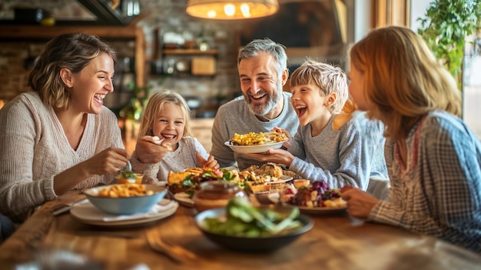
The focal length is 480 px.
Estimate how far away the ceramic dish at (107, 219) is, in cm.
146.8
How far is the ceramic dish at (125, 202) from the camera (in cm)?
144.0
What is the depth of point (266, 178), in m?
2.121
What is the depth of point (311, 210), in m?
1.574
